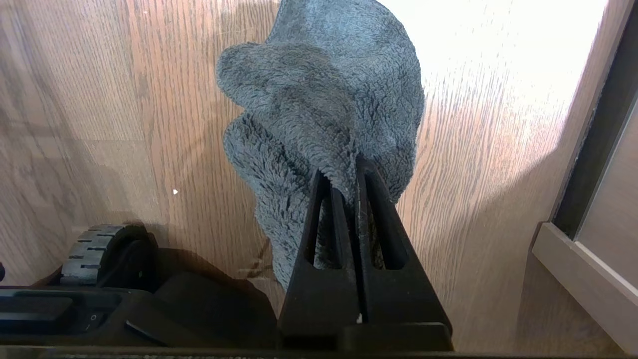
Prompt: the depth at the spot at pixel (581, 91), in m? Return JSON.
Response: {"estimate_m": 0.437}

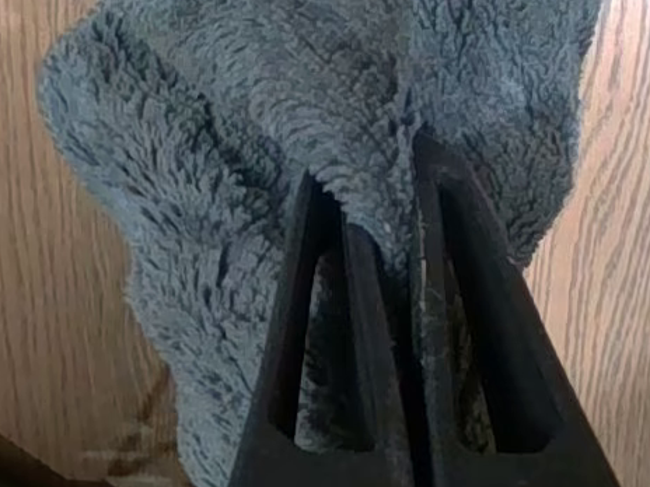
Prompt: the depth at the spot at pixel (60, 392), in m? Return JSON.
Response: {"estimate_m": 0.558}

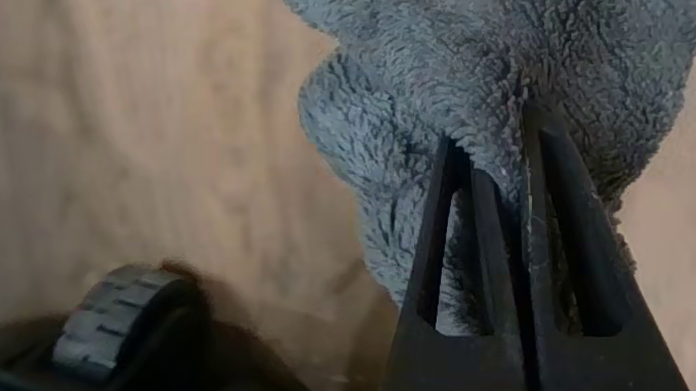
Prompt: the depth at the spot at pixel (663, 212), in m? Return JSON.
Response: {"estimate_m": 0.451}

